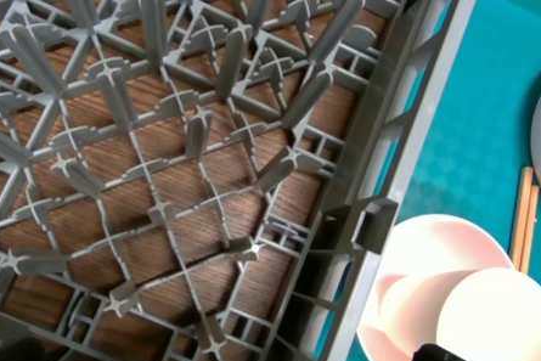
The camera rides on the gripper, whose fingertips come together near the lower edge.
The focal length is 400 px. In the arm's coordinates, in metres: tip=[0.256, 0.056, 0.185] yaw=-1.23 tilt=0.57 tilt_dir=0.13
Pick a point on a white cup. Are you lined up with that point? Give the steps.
White cup: at (499, 328)
Spot straight below the gripper: (194, 295)
Gap right in the picture ≈ 0.165 m
Gap up in the picture ≈ -0.013 m
Picture right, in the arm's axes = (cos(yaw), sin(yaw)) = (cos(-1.23), sin(-1.23)) = (0.334, -0.942)
Picture up, in the arm's axes = (-sin(yaw), cos(yaw)) = (0.942, 0.334)
Move = gap right × picture right + gap up × picture up = 0.165 × (0.334, -0.942) + (-0.013) × (0.942, 0.334) = (0.043, -0.160) m
New position = tip + move = (0.256, 0.056) + (0.043, -0.160) = (0.299, -0.104) m
Distance to move = √(0.043² + (-0.160)²) = 0.166 m
Lined up (within 0.02 m)? 0.166 ≥ 0.02, so no
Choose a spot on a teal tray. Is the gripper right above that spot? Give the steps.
Teal tray: at (461, 134)
Spot straight below the gripper: (194, 295)
Gap right in the picture ≈ 0.215 m
Gap up in the picture ≈ 0.127 m
Picture right, in the arm's axes = (cos(yaw), sin(yaw)) = (cos(-1.23), sin(-1.23)) = (0.334, -0.942)
Picture up, in the arm's axes = (-sin(yaw), cos(yaw)) = (0.942, 0.334)
Move = gap right × picture right + gap up × picture up = 0.215 × (0.334, -0.942) + 0.127 × (0.942, 0.334) = (0.191, -0.160) m
New position = tip + move = (0.256, 0.056) + (0.191, -0.160) = (0.447, -0.104) m
Distance to move = √(0.191² + (-0.160)²) = 0.249 m
Lined up (within 0.02 m)? 0.249 ≥ 0.02, so no
